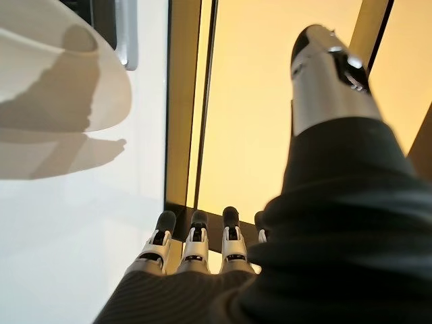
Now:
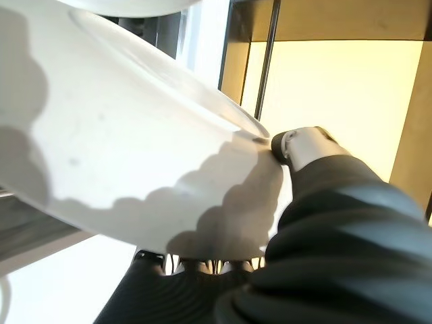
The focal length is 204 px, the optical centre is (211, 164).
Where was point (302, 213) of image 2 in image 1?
on the gripper
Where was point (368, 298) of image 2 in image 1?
on the gripper
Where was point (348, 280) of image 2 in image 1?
on the gripper
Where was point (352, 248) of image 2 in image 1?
on the gripper
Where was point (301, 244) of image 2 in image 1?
on the gripper
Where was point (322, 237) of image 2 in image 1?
on the gripper
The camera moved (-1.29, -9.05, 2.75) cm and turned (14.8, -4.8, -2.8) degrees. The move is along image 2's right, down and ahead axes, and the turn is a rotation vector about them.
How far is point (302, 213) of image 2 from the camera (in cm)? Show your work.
Match in image 1: it moves with the camera, so can't triangulate
Depth by eye ≈ 5.4 cm
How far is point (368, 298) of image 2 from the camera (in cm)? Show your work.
Match in image 1: it moves with the camera, so can't triangulate
Depth by eye ≈ 3.7 cm
